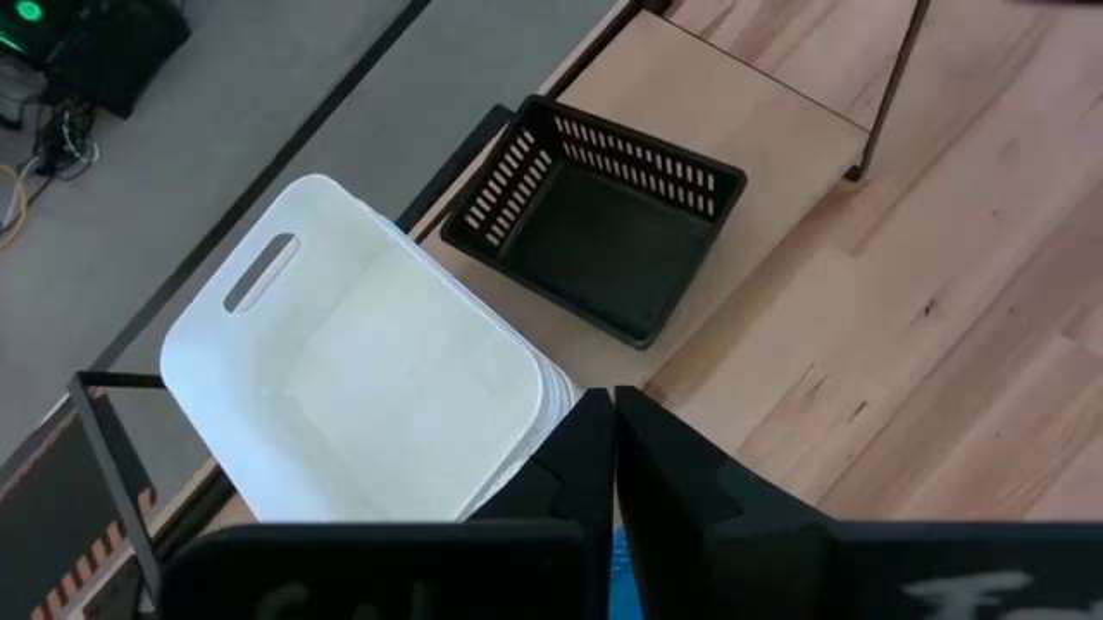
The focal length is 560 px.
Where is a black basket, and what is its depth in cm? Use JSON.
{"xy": [592, 207], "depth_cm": 39.1}
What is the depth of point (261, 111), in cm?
195.1
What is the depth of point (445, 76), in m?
1.702
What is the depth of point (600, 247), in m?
0.381
